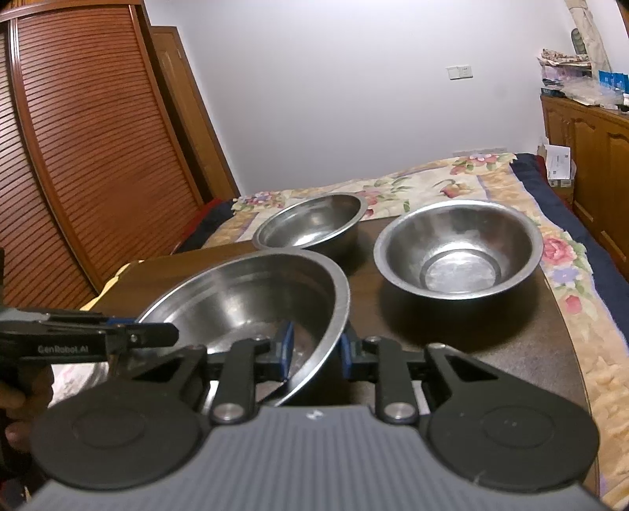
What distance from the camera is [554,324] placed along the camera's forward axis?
5.63 inches

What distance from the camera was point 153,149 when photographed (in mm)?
1113

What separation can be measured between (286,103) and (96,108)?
1445 millimetres

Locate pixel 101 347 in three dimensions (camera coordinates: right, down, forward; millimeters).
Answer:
(-134, 56, 139)

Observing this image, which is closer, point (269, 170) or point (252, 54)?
point (252, 54)

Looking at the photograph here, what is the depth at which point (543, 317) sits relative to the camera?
152mm

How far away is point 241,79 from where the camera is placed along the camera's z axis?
1924mm

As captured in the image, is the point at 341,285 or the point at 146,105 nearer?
the point at 341,285

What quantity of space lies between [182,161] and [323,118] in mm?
1128

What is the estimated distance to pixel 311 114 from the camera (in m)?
1.96

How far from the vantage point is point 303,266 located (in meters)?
0.19

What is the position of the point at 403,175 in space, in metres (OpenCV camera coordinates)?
(0.403, -0.384, 1.269)

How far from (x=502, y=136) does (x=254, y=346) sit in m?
2.21

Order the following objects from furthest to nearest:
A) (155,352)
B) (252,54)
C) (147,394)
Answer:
(252,54) > (155,352) > (147,394)

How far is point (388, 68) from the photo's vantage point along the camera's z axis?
1.62 meters

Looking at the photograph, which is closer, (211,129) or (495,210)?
(495,210)

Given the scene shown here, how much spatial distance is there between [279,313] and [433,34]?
6.819 ft

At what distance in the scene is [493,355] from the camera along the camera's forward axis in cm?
14.9

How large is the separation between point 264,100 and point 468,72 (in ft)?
4.97

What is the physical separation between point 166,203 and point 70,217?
1.609 ft

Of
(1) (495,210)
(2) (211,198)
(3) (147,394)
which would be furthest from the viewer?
(2) (211,198)

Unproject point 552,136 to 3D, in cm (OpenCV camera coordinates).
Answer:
(160.1, -82.2, 135.1)

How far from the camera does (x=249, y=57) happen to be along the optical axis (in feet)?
5.90
